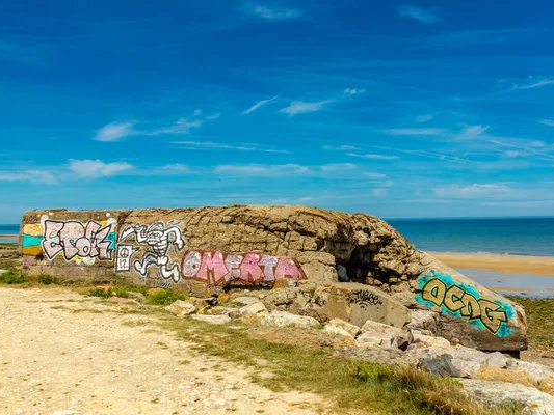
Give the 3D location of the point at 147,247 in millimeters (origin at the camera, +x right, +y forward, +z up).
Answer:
(-4257, 15131, -1315)

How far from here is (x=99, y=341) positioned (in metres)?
8.59

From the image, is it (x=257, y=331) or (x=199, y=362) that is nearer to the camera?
(x=199, y=362)

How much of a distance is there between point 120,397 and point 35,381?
1.47 metres

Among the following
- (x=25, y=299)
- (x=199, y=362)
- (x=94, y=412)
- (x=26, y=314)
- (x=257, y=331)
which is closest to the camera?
(x=94, y=412)

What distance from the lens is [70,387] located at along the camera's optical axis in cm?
616

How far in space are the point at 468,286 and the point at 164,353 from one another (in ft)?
30.3

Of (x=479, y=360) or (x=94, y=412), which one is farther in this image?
(x=479, y=360)

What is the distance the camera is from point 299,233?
13529mm

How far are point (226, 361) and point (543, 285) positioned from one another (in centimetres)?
2622

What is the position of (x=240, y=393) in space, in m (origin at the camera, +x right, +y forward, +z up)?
(-0.47, 5.94, -2.40)

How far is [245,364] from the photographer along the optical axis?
7160 millimetres

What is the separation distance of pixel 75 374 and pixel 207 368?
191cm

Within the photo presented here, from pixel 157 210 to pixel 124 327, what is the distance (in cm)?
634

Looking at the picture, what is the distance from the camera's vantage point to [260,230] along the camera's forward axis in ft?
45.4

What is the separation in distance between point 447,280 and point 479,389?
830cm

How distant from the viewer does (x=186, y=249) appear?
1437cm

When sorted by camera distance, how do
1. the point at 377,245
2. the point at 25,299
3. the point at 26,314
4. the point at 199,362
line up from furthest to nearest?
the point at 377,245 → the point at 25,299 → the point at 26,314 → the point at 199,362

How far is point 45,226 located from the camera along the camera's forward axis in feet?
54.1

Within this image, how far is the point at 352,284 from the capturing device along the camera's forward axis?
1215cm

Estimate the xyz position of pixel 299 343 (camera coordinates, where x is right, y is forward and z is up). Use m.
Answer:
(0.41, 8.25, -2.44)

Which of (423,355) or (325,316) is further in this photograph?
(325,316)

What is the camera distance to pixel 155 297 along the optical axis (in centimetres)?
1294
